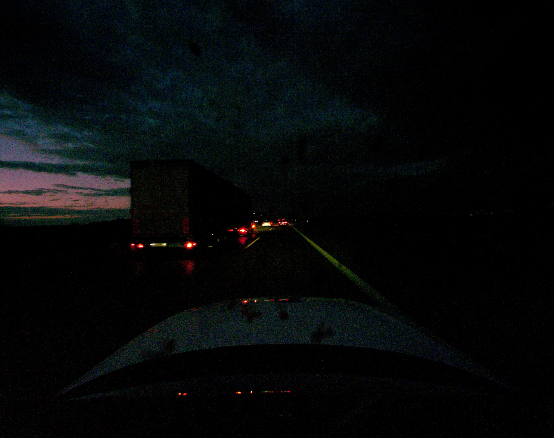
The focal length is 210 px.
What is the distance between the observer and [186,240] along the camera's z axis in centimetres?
807

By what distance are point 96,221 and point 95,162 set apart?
1.87 m

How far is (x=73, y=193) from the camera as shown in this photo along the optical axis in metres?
6.42

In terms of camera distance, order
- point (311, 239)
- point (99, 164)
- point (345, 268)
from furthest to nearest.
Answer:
point (311, 239) → point (99, 164) → point (345, 268)

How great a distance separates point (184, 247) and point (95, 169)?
3.70 m

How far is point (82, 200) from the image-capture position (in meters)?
6.54

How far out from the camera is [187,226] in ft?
25.9

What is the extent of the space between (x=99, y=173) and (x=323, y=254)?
28.1 feet

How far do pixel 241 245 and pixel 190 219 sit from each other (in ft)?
15.7

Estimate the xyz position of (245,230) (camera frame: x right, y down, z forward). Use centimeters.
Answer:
(-335, 114, 1961)

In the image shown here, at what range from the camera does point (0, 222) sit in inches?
341

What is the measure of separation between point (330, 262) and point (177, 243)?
5400 mm

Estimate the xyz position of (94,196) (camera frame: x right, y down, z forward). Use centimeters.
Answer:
(-610, -68, 677)

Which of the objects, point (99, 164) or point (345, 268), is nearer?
point (345, 268)

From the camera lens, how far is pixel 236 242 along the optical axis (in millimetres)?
14069

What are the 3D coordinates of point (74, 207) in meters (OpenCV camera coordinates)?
(-6.47, -0.32, 6.51)

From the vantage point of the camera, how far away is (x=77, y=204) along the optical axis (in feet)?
21.4

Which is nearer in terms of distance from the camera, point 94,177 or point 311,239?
point 94,177

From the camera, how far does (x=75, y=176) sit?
21.4 feet

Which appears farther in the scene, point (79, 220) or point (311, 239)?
point (311, 239)

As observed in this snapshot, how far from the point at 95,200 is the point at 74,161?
1.28m

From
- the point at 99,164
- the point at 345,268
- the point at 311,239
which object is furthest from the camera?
the point at 311,239

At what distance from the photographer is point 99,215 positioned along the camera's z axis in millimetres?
6845
